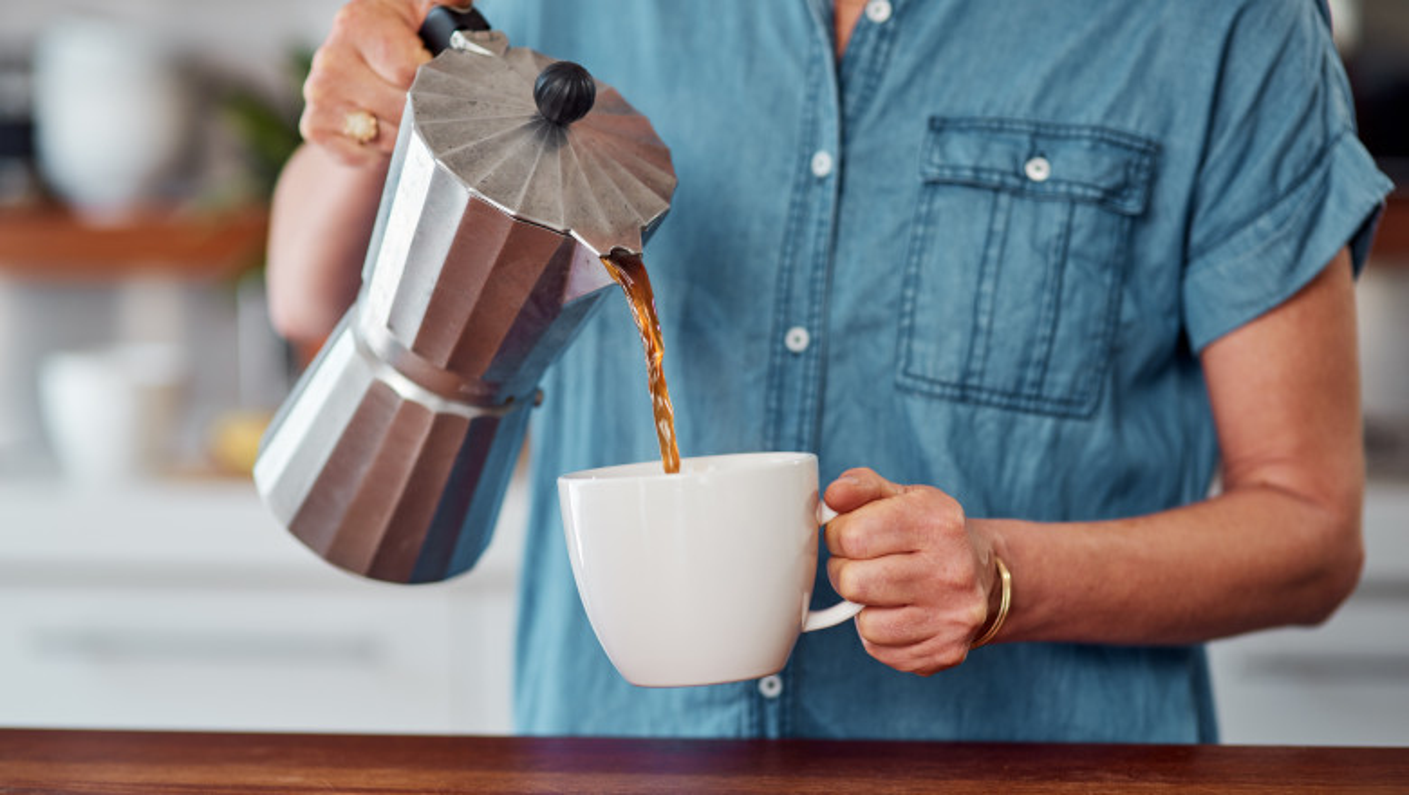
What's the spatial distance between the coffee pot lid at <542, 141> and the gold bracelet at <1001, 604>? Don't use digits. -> twenty-six centimetres
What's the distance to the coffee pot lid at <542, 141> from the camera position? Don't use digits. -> seventy-eight centimetres
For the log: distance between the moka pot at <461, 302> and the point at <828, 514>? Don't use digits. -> sixteen centimetres
